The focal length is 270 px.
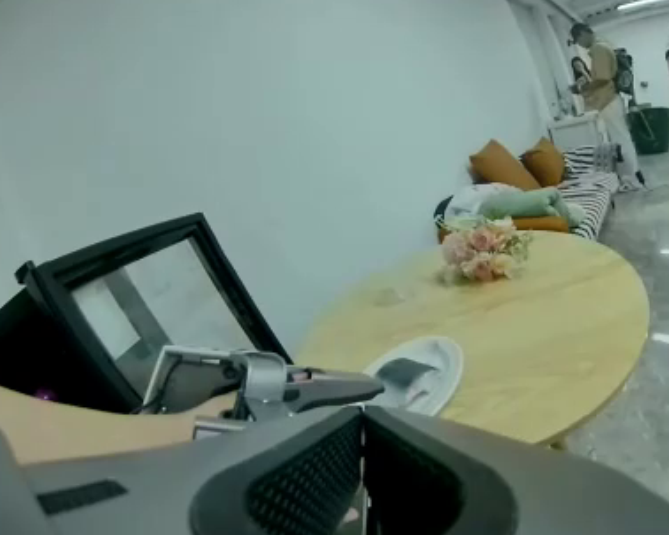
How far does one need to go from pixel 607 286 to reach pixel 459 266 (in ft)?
0.815

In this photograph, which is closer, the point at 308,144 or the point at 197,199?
the point at 197,199

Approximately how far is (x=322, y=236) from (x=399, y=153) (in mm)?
587

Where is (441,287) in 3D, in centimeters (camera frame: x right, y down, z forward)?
(20.2, 3.8, 47.9)

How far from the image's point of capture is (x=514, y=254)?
1.309 feet

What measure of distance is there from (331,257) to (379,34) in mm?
1214

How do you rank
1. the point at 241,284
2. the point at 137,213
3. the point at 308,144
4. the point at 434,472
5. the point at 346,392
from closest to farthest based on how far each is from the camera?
the point at 434,472 < the point at 346,392 < the point at 241,284 < the point at 137,213 < the point at 308,144

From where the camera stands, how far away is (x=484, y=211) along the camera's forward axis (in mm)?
1155

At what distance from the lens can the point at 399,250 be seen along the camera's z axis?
1.293 metres

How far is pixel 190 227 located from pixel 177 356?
0.434 meters

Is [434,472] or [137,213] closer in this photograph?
[434,472]

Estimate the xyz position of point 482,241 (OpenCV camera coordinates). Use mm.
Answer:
(255, -47, 421)

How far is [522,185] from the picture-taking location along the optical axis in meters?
1.361

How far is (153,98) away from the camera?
78.1cm

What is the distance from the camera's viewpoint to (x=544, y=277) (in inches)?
13.73

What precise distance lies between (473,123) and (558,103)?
80.31 inches

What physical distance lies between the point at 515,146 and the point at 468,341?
7.192 feet

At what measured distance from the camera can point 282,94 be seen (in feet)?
3.226

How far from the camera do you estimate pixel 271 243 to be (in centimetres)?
102.0

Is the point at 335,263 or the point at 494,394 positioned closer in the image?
the point at 494,394

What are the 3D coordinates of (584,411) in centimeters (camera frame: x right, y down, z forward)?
(21.0, 12.4, 15.2)

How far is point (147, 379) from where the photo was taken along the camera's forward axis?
1.163ft

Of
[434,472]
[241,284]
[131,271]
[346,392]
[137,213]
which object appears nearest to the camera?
[434,472]
